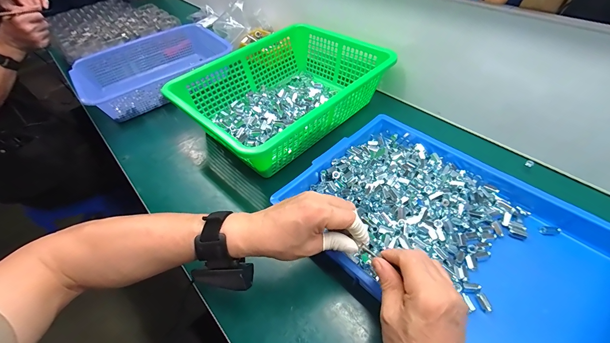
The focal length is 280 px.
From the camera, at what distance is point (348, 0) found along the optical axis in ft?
2.036

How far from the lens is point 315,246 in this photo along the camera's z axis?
1.062ft

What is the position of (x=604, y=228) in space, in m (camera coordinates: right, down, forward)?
(0.399, 0.076, 0.376)

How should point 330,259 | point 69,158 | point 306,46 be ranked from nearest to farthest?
point 330,259
point 306,46
point 69,158

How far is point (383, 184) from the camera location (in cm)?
45.4

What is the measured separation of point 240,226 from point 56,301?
198 millimetres

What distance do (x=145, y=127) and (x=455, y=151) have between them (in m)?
0.666

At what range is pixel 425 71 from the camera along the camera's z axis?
0.595 m

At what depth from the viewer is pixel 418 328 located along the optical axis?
0.828 feet

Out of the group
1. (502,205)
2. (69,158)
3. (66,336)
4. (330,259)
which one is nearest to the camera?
(330,259)

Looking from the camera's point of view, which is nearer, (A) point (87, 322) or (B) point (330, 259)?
(B) point (330, 259)

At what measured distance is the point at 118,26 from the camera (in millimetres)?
953

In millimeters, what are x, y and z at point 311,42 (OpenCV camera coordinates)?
(17, -324, 712)

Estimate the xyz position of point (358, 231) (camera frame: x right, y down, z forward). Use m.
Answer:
(0.062, 0.069, 0.326)

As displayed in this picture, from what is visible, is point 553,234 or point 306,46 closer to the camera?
point 553,234

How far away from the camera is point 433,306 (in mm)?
249

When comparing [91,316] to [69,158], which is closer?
[69,158]

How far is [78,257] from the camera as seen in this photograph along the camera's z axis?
0.297 meters

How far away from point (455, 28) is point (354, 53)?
0.201 meters

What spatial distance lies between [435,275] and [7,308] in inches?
15.43

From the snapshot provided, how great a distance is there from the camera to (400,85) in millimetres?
644

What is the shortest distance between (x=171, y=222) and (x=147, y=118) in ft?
1.568

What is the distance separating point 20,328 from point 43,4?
81.3cm
